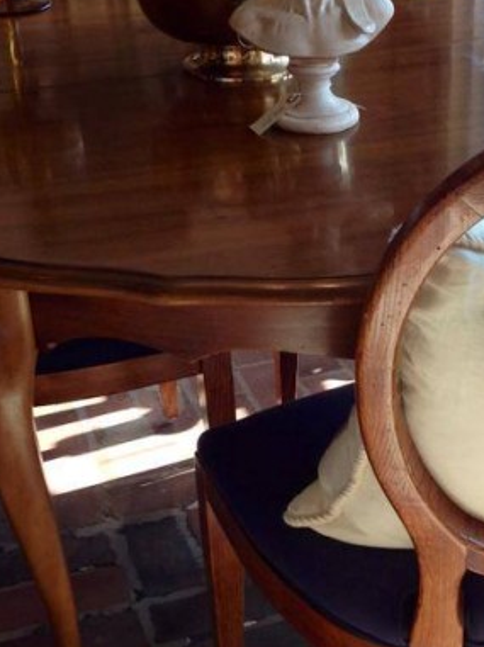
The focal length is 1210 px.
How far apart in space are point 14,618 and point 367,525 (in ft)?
3.16

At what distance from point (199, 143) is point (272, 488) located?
0.43 meters

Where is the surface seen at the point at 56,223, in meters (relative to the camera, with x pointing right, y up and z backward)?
(-0.19, 0.10, -1.28)

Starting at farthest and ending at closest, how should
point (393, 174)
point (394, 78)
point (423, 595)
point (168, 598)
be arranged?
point (168, 598) → point (394, 78) → point (393, 174) → point (423, 595)

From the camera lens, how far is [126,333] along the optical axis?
1263mm

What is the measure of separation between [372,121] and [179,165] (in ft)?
0.85

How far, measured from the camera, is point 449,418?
99cm

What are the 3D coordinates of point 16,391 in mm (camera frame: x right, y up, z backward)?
(-247, -75, -1353)

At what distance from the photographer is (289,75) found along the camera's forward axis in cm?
160

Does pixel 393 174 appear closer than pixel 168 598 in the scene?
Yes

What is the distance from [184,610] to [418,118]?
35.2 inches

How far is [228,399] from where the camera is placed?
6.65ft

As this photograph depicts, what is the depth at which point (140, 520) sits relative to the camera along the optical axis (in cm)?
216

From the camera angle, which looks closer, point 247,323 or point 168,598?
point 247,323

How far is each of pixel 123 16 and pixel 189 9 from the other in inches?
19.5

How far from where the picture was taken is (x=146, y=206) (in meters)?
1.31

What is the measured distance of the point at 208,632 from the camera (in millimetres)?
1882

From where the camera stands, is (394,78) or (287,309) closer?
(287,309)

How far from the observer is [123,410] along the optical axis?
99.6 inches

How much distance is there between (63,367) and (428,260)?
91 cm

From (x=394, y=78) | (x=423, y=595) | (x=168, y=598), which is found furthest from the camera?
(x=168, y=598)

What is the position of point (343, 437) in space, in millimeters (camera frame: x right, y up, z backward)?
(95, -106, -1119)

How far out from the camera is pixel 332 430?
1430mm
